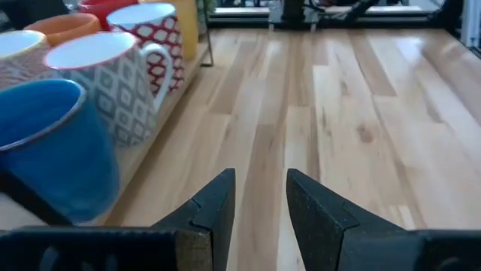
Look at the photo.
Input: What's the move from fingertips to the blue mug @ (45, 143), per gripper axis? Roughly is fine.
Output: left by 13 cm; up by 0 cm; forward by 4 cm
